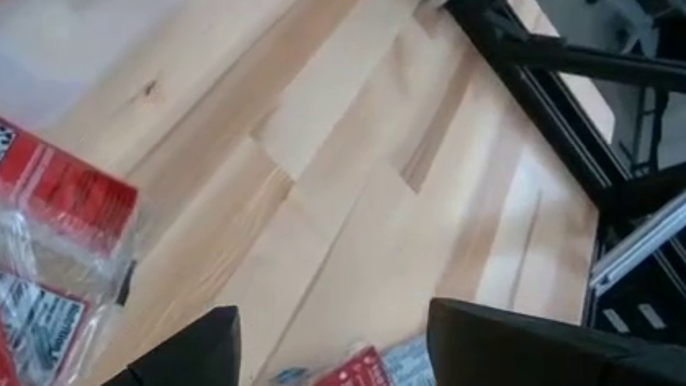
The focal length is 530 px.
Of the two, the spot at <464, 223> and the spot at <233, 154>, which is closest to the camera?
spot at <233, 154>
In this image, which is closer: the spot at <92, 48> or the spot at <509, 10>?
spot at <92, 48>
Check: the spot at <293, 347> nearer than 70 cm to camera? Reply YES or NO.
YES.
